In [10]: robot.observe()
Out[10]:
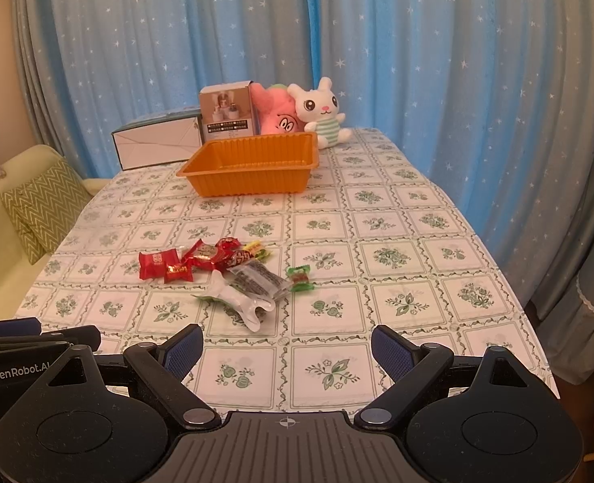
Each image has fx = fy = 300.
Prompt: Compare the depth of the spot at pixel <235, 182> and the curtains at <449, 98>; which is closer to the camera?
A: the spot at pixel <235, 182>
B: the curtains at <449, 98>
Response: A

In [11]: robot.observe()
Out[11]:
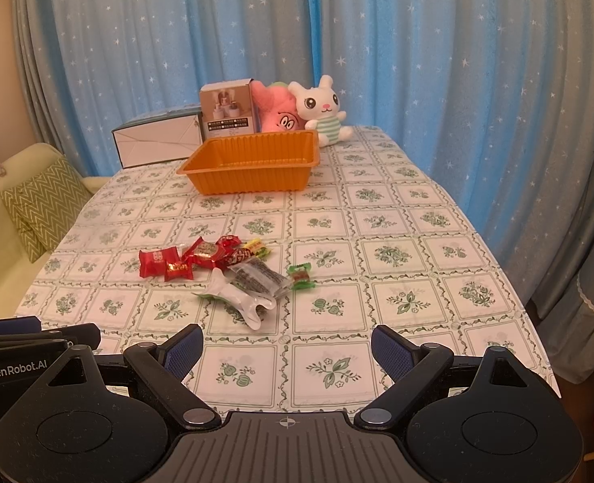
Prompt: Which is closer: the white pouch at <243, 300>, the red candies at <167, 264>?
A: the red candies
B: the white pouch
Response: B

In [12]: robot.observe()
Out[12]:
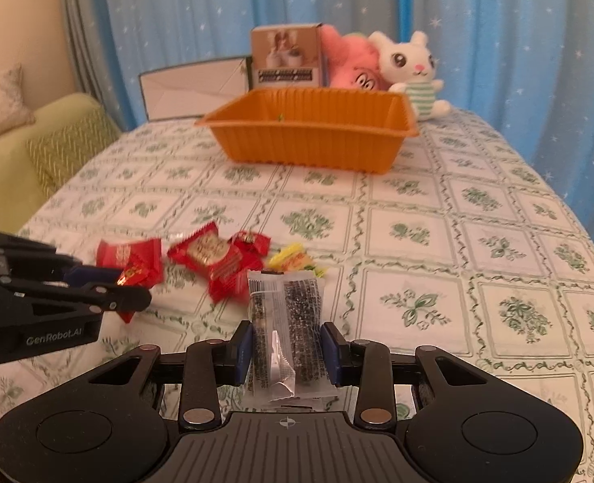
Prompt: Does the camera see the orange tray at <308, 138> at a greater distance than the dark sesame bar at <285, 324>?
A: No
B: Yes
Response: B

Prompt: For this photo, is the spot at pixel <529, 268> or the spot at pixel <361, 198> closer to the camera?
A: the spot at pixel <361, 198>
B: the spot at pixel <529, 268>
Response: B

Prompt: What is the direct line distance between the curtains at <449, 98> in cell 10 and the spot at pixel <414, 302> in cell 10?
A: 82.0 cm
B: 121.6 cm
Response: A

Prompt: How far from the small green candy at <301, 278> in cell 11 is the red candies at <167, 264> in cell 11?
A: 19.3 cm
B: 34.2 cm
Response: A

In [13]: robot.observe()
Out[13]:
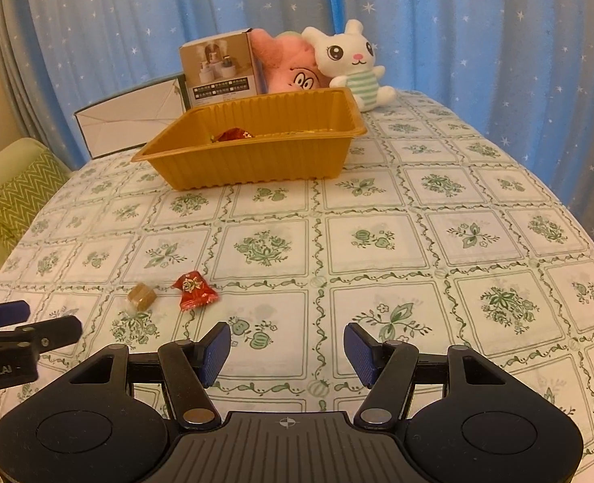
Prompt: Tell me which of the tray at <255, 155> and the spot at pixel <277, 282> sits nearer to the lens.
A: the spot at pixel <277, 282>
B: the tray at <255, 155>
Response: A

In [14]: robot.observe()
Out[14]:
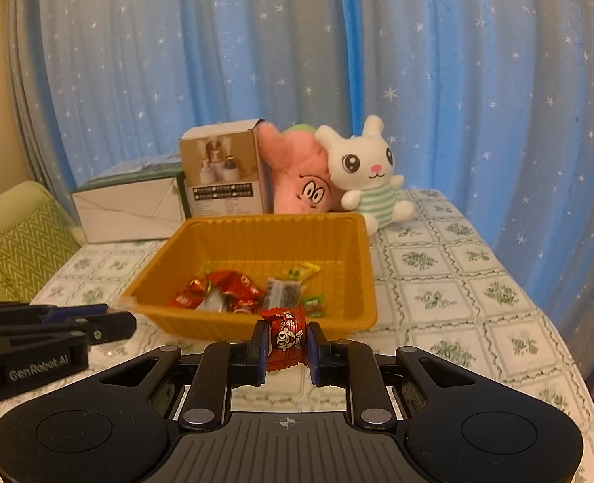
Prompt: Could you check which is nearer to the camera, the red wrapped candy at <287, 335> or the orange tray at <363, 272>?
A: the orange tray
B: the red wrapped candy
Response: B

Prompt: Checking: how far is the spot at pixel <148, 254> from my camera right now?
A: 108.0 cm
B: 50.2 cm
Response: B

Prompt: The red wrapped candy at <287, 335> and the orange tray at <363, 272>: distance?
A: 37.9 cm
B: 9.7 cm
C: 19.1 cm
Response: C

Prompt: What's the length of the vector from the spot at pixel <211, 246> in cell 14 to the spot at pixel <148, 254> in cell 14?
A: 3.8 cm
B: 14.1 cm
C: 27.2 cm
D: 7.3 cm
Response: B

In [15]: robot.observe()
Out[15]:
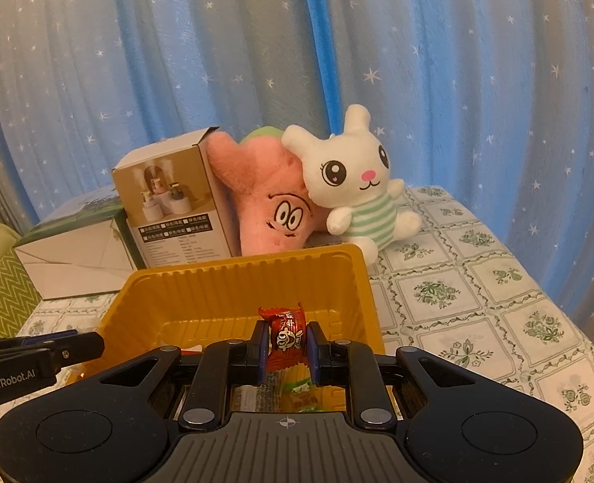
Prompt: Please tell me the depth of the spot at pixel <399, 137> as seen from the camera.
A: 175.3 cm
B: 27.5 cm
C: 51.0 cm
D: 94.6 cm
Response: C

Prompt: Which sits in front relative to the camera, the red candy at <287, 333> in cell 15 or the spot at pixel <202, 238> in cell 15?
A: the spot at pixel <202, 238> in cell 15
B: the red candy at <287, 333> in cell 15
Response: B

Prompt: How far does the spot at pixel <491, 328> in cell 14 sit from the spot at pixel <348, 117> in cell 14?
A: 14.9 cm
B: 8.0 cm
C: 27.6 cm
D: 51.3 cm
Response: D

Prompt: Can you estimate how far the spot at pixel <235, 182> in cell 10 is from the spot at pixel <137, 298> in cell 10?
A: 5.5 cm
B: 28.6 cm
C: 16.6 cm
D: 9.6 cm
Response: B

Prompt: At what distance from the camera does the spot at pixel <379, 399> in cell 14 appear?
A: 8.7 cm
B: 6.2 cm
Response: B

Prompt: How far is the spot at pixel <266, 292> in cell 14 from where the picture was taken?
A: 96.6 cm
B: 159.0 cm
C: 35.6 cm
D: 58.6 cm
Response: C

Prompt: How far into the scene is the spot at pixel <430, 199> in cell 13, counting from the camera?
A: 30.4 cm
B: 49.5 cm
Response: A

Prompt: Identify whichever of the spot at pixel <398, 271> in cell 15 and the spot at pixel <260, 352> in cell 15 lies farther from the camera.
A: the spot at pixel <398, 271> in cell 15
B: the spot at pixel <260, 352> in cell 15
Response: A

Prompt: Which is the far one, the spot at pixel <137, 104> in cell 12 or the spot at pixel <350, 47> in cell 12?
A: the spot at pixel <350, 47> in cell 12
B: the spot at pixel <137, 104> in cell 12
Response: B

